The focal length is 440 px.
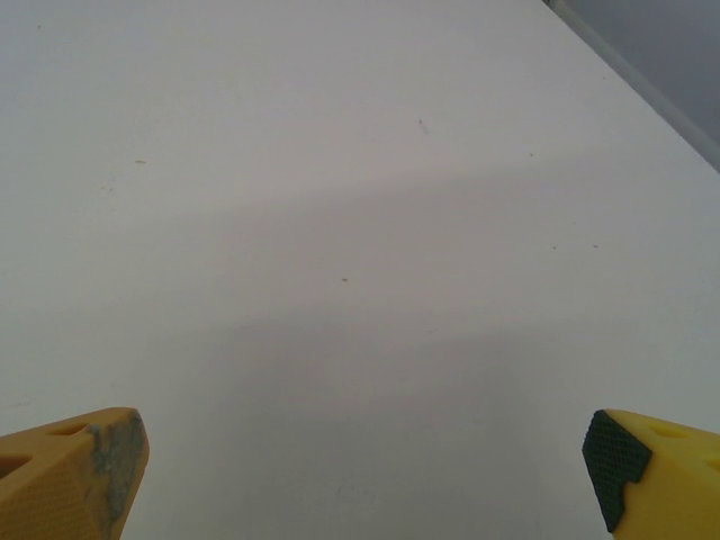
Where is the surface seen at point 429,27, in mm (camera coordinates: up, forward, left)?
(181, 327, -50)

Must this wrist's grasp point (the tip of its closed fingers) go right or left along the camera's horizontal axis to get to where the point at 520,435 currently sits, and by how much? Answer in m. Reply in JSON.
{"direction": "right", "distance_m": 0.056}

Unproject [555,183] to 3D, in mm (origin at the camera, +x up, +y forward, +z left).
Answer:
(46, 235, -103)

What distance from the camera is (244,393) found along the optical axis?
0.163 meters

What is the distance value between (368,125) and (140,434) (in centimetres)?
20.8

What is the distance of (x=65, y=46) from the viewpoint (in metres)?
0.290

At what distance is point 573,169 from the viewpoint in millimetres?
243

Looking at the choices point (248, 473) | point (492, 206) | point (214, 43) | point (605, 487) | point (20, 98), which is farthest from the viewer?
point (214, 43)

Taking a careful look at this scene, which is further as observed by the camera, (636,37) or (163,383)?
(636,37)

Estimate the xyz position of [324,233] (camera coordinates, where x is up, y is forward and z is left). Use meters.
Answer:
(0.017, 0.208, 0.018)

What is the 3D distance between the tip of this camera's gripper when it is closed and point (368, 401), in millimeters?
71

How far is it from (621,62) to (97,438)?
1.319 feet

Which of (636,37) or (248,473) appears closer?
(248,473)

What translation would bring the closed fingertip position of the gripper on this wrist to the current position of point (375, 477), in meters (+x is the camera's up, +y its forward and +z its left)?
(-0.035, 0.054, -0.003)

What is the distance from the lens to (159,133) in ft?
0.804

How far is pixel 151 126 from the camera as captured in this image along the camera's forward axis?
0.813 ft

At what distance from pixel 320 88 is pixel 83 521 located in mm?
256

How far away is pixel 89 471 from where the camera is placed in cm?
7.8

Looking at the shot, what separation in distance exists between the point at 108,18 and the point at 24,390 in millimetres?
280

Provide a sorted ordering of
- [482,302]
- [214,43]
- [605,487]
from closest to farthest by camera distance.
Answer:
[605,487], [482,302], [214,43]

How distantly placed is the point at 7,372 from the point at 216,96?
0.183 m

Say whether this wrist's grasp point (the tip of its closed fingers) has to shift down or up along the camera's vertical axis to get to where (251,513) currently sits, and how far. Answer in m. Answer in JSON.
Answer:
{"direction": "down", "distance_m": 0.043}

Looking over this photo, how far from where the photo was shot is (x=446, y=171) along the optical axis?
0.237m

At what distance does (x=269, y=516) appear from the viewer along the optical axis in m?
0.140

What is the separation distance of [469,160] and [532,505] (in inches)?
6.69

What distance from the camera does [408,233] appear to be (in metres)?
0.211

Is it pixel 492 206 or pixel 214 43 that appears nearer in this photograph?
pixel 492 206
